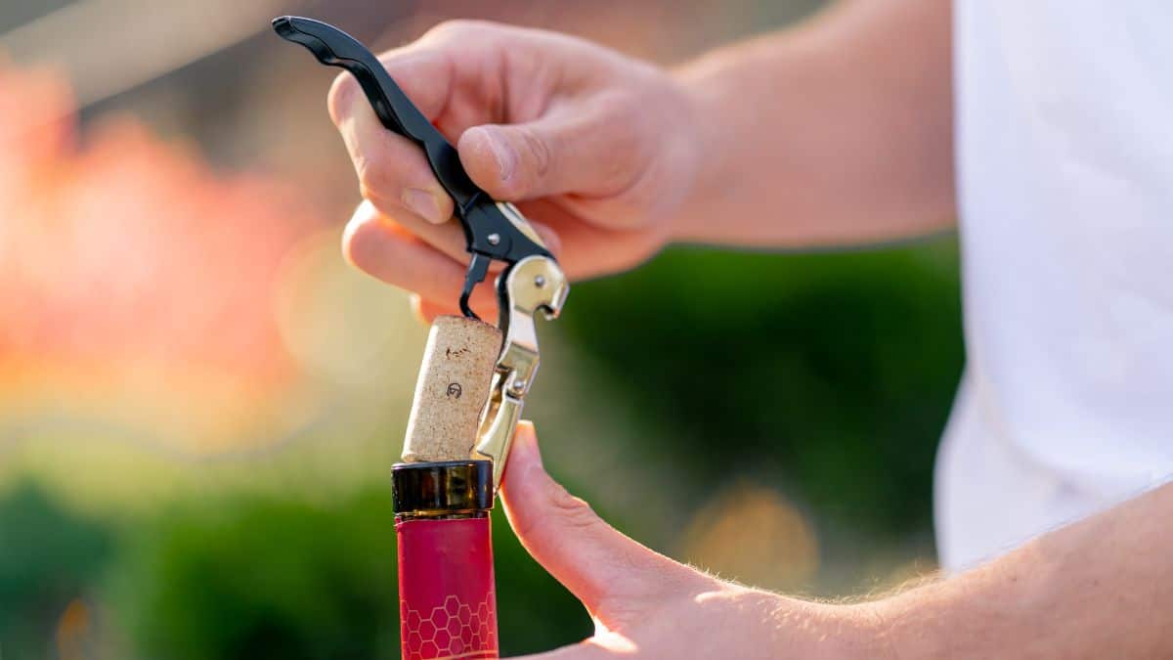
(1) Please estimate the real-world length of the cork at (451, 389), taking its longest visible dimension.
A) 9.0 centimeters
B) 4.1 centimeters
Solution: B)
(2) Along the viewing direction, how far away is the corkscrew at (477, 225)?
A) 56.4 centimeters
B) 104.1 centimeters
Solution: A)
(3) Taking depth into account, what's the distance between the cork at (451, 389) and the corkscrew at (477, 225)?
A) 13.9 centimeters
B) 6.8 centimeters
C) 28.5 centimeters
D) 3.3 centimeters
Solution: B)
